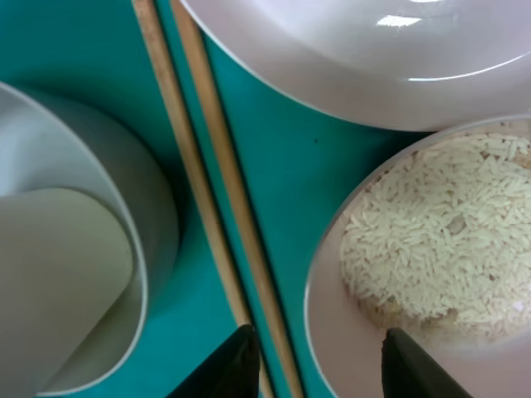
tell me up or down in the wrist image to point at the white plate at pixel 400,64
up
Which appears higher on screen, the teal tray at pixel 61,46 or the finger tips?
the teal tray at pixel 61,46
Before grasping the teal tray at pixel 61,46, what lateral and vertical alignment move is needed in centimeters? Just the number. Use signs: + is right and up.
-10.4, 6.8
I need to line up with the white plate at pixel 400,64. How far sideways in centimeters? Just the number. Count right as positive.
2.7
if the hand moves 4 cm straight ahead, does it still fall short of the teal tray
yes
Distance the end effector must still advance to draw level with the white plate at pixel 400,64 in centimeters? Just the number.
6.5
